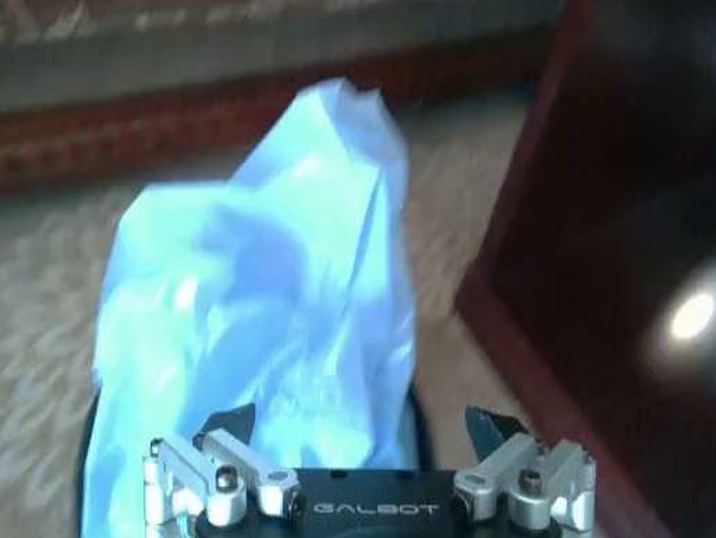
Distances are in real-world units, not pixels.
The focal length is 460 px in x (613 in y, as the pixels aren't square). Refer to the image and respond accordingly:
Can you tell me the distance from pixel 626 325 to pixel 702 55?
0.215m

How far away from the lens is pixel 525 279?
0.620 metres

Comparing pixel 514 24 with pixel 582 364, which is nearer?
pixel 582 364

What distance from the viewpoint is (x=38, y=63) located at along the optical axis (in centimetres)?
55.4

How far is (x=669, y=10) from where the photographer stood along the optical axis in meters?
0.434

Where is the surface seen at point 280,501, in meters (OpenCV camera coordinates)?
(-0.021, 0.047, 0.121)

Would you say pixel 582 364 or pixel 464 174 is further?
pixel 464 174

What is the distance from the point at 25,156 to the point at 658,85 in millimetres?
752

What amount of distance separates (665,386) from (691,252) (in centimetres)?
11.2

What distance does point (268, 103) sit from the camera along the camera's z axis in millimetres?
750

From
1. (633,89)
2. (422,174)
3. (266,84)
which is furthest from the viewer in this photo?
(422,174)

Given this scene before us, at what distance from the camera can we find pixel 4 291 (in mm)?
602

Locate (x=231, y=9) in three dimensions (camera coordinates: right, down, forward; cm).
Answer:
(-16.0, -24.7, 56.6)

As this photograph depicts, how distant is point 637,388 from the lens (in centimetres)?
51.5

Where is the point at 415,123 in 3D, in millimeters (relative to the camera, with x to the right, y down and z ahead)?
(131, -250, 1040)

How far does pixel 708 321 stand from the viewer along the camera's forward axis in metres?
0.453

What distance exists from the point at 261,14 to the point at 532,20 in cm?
69.3

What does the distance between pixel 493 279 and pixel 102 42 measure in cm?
59.0

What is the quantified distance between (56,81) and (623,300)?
728mm

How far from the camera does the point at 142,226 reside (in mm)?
259

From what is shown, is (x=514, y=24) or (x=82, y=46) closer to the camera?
(x=82, y=46)

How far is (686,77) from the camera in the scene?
1.427 ft

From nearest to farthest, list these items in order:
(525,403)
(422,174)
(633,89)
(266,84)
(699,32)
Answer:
(699,32)
(633,89)
(525,403)
(266,84)
(422,174)
